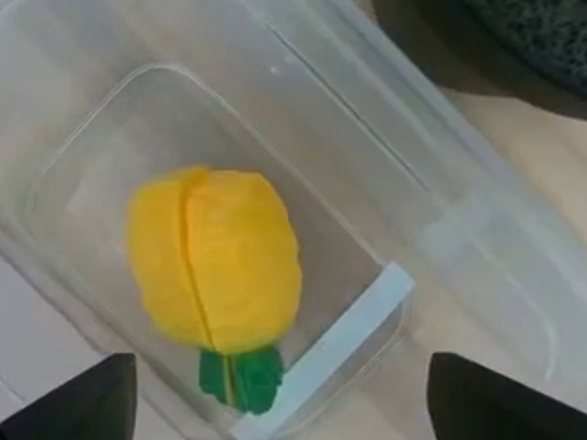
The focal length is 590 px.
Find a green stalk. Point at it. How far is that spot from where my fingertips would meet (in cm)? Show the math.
Where the fingertips would meet: at (293, 376), depth ≈ 10.9 cm
Green stalk: at (241, 379), depth ≈ 17.9 cm
Forward = object depth − fingertip depth = 17.9 − 10.9 = 7.0 cm
Right of the fingertips ≈ -0.9 cm
Down from the fingertips ≈ 1.3 cm
Distance = √(forward² + right² + down²) = √(7.0² + (-0.9)² + 1.3²) = 7.2 cm
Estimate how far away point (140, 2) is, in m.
0.19
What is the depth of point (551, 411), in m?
0.08
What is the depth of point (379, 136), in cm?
19.9
